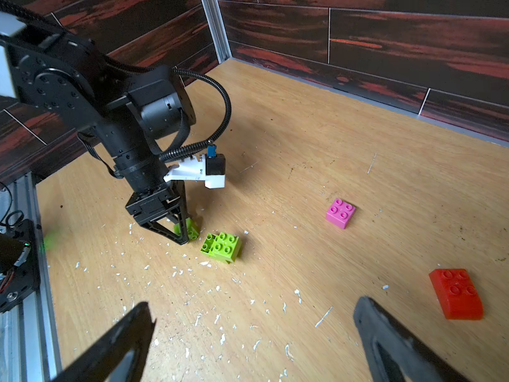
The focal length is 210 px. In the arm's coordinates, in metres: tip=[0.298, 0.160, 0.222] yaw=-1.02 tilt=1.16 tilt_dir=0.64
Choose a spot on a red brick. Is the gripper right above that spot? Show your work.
Red brick: at (455, 293)
Where the gripper would land: (284, 352)
Offset right in the image ≈ 0.195 m
Offset up in the image ≈ 0.046 m
Image right, in the arm's axes = (cos(yaw), sin(yaw)) = (cos(-1.02), sin(-1.02)) = (0.523, -0.852)
Image up, in the arm's axes = (-sin(yaw), cos(yaw)) = (0.852, 0.523)
Move = offset right × image right + offset up × image up = 0.195 × (0.523, -0.852) + 0.046 × (0.852, 0.523) = (0.141, -0.142) m
New position = tip + move = (0.298, 0.160) + (0.141, -0.142) = (0.439, 0.018) m
Distance to move = √(0.141² + (-0.142)²) = 0.200 m
Lined up (within 0.02 m)? 0.200 ≥ 0.02, so no
